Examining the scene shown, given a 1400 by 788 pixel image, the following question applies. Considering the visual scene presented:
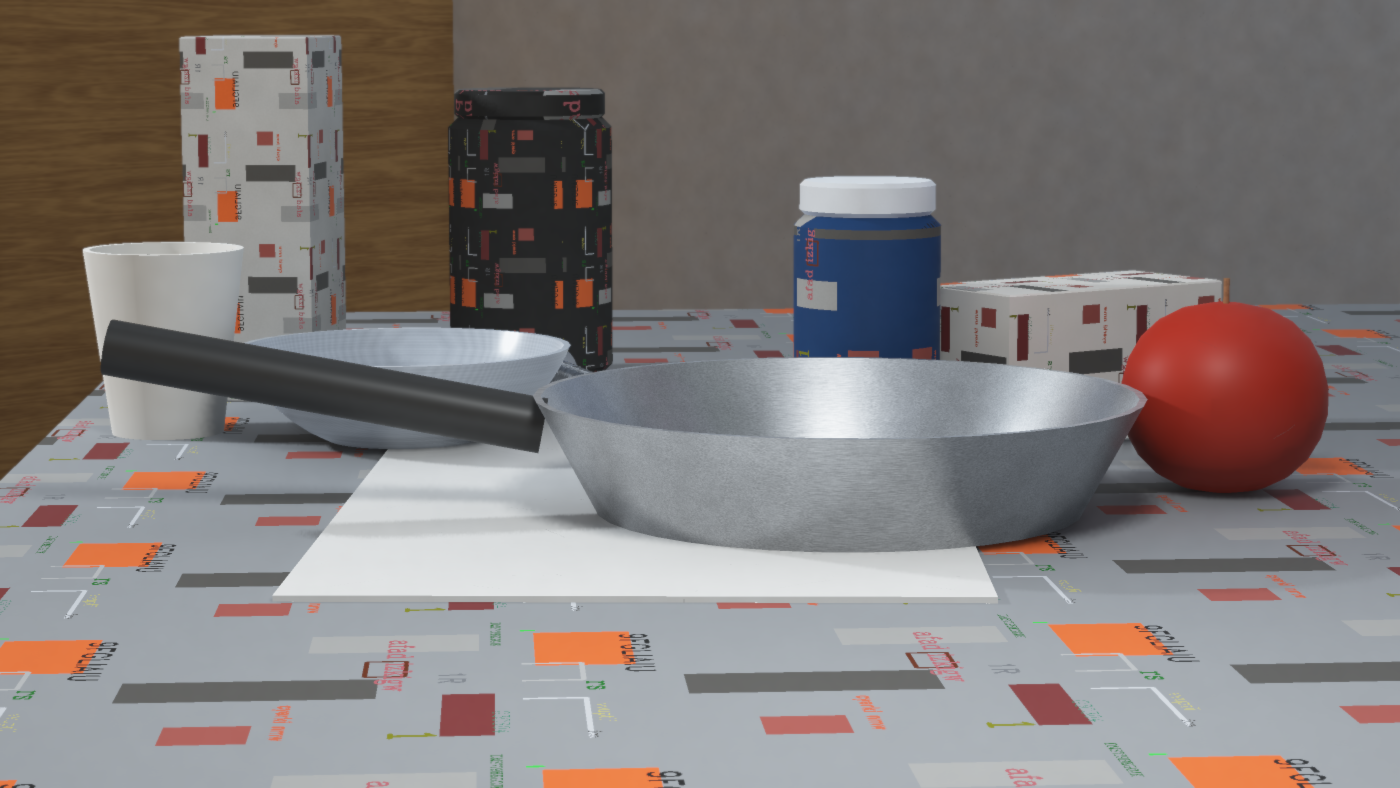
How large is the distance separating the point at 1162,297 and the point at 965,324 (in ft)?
0.315

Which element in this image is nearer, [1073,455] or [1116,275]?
[1073,455]

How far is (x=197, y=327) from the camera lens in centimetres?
131.4

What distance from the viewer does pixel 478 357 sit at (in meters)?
1.371

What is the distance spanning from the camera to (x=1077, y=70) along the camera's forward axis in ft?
14.947

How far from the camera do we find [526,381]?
4.173ft

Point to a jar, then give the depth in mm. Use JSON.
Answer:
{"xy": [533, 216], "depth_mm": 1490}

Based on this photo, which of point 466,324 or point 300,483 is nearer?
point 300,483

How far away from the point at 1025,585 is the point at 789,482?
93mm

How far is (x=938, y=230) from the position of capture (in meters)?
1.269

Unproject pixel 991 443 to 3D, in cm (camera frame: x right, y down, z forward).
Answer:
(10.4, 1.8, 102.0)

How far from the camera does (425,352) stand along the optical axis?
1378mm

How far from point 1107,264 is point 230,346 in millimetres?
3551

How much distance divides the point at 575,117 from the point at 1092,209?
3.148 m

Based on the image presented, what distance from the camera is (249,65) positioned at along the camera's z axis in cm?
142.5

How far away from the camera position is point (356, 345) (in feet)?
4.506

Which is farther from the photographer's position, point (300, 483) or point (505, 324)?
point (505, 324)

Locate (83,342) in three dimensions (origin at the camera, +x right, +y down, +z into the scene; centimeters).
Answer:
(-103.8, -8.7, 482.1)

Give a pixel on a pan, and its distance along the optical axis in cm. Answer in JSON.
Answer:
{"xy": [726, 469], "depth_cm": 102.6}
